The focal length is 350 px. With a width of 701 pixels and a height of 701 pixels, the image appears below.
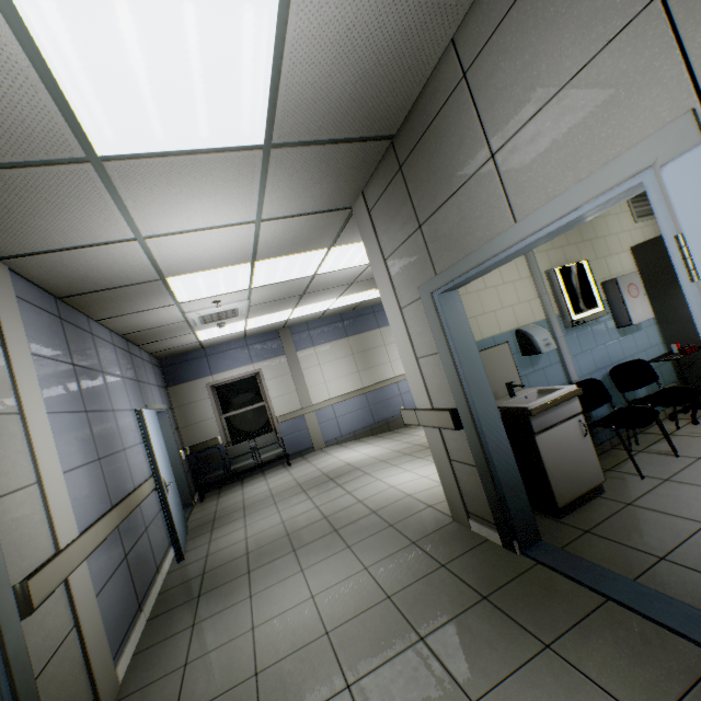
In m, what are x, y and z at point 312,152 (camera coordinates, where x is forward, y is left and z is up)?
(2.54, 0.27, 1.43)

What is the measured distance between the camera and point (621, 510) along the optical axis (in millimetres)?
2775

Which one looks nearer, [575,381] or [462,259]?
[462,259]

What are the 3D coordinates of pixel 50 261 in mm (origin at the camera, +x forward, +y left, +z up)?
(2859, 2444, 728)

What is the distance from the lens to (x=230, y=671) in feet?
7.82

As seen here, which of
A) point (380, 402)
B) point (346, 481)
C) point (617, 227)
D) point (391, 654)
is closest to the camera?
point (391, 654)

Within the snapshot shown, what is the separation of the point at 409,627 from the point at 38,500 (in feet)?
8.49

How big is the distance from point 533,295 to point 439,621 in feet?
10.6

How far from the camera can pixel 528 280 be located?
392 centimetres

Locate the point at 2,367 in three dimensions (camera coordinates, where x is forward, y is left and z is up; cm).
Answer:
(237, 235, -11)

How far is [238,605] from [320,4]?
4236 mm

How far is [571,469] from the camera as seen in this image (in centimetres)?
298

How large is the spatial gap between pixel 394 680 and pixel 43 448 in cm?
274

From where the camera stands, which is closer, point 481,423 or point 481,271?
point 481,271

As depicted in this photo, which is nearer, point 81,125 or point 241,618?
point 81,125

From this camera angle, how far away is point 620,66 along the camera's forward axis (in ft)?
4.32

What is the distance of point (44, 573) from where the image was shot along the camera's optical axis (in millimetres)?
2094

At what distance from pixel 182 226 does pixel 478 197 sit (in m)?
2.35

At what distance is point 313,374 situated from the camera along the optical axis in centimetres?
932

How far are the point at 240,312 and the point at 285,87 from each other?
14.9 feet

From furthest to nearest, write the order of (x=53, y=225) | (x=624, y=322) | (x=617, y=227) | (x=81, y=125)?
(x=617, y=227) > (x=624, y=322) > (x=53, y=225) > (x=81, y=125)

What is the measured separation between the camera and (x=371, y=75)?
2020 millimetres

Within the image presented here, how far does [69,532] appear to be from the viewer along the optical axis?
8.24 ft
